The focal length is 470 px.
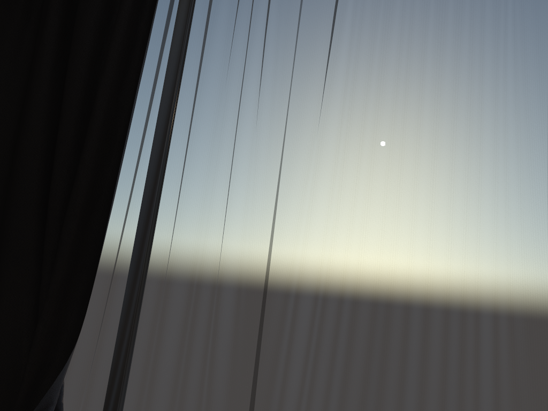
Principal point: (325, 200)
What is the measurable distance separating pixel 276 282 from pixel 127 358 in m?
0.73

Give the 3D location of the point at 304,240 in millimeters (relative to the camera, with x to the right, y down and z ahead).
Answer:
(-88, 162, 1919)

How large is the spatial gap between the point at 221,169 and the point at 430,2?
1.21 meters

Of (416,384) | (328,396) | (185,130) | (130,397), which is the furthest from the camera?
(185,130)

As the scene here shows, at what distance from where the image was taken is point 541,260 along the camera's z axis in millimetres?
1750

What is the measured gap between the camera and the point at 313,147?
211 cm

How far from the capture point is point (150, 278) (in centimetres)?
211

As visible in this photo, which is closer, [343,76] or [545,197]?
[545,197]

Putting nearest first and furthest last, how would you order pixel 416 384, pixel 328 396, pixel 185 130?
pixel 416 384
pixel 328 396
pixel 185 130

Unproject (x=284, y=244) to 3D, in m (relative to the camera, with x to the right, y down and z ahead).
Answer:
(-0.17, 0.19, 2.00)

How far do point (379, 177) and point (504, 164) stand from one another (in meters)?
0.50

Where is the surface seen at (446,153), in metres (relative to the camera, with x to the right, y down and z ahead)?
(0.50, -0.20, 1.94)

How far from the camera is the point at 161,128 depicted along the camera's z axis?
2.29 meters

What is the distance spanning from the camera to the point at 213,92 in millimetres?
2267

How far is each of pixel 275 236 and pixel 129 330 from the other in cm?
77

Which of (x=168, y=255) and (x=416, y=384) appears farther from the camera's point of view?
(x=168, y=255)

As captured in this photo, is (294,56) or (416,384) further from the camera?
(294,56)

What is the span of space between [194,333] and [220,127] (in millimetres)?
922

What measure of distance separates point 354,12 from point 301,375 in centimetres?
163

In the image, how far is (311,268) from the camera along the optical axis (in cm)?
193

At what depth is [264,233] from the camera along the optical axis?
2031mm

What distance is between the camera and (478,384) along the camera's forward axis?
1.73 metres

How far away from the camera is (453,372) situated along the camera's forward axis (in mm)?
1739
